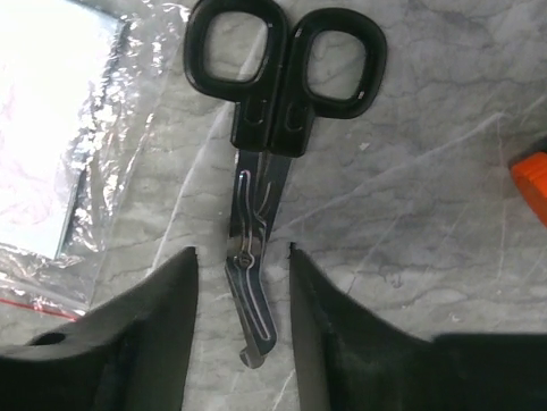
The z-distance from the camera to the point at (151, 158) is 6.0 inches.
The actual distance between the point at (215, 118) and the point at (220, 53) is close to 0.8 inches.
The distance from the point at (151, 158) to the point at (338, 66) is 2.8 inches.
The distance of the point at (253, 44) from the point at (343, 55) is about 1.1 inches.
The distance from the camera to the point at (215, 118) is 5.8 inches.
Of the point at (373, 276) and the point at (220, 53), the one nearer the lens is the point at (220, 53).
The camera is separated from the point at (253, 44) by 5.4 inches.
